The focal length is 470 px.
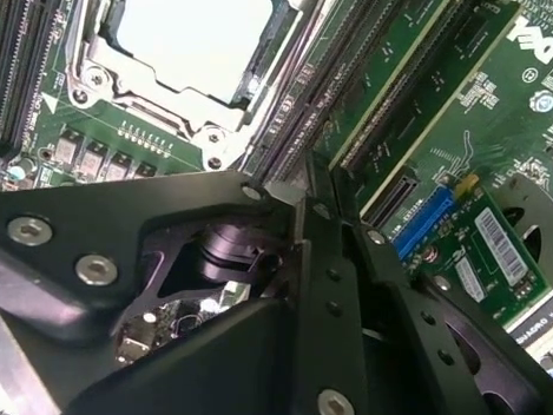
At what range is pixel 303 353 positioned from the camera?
73mm

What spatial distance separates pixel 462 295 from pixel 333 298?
0.155 feet

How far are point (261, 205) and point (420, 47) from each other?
0.085 metres

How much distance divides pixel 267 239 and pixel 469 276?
76mm

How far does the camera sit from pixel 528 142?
0.175 m

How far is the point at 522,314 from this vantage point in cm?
12.8

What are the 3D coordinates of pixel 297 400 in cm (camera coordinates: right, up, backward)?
(0.3, -2.7, -6.5)

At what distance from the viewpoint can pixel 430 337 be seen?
0.296 ft

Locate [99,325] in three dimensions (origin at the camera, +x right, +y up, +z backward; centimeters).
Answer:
(-2.7, -1.8, -7.1)

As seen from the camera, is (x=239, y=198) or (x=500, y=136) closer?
(x=239, y=198)

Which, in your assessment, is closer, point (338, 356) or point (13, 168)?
point (338, 356)

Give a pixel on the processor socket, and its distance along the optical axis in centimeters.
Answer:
[197,10], 15.0 centimeters

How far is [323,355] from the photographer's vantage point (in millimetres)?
74

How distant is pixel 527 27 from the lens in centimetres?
15.4

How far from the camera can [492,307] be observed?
0.137m

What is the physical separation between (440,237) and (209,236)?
101 mm

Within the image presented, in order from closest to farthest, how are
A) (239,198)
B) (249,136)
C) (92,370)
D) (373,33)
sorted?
(92,370) → (239,198) → (373,33) → (249,136)

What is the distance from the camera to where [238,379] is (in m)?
0.071
